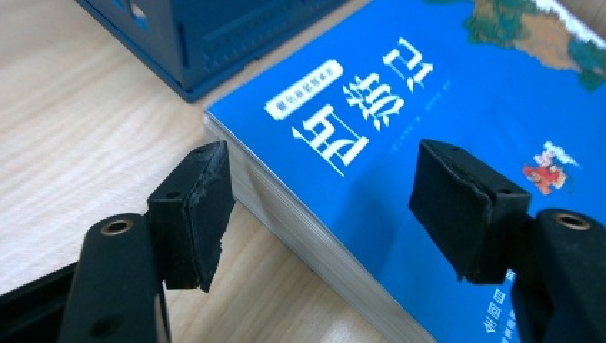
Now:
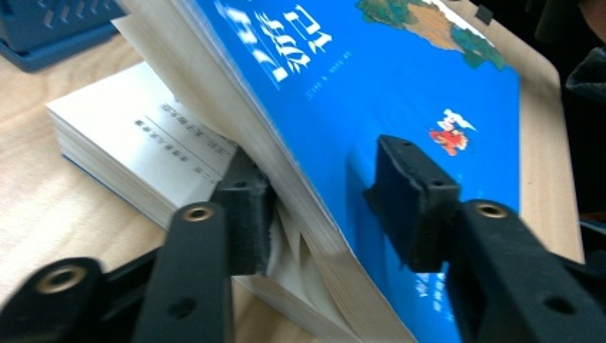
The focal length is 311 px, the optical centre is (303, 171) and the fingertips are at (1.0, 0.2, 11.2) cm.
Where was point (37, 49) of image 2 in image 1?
[198, 86]
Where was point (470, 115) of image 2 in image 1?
[575, 148]
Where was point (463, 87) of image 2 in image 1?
[574, 115]
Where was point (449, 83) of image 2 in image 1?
[557, 111]
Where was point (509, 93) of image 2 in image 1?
out of view
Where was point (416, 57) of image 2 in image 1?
[521, 83]
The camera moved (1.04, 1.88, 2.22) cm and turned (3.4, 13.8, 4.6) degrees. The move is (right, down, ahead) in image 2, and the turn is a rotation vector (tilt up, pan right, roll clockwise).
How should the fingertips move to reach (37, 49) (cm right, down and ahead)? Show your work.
In image 1: (198, 86)
Lens distortion: small
With the camera's turn undone = (198, 86) rotated by (-3.4, -13.8, -4.6) degrees = (101, 109)
Shift in x = 101 - 37 = 64 px
Pixels from centre = 101 - 303 = -202 px
Depth = (focal length · move right - pixels from centre · move ahead) / shift = (311 · 1.04 - (-202) · 2.22) / 64 = (323.44 - (-448.44)) / 64 = 771.88 / 64 = 12.1 cm
Right of the camera = (x - centre x) · depth / focal length = (37 - 303) · 12.1 / 311 = -10.3 cm
Down from the camera = (y - centre y) · depth / focal length = (49 - 171) · 12.1 / 311 = -4.7 cm
Offset = (right, down, depth) - fingertips = (-10.3, -4.7, 12.1) - (1.0, 0.2, 11.2) = (-11.3, -4.9, 0.9) cm
Is that point where the fingertips would close? no
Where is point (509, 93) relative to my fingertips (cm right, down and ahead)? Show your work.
In image 1: out of view, so can't triangulate
Depth ≈ 21.6 cm
Right of the camera ≈ 14.5 cm
Down from the camera ≈ -5.5 cm
Offset = (right, down, depth) - fingertips = (14.5, -5.5, 21.6) - (1.0, 0.2, 11.2) = (13.5, -5.7, 10.4) cm
Is that point where the fingertips would close? no
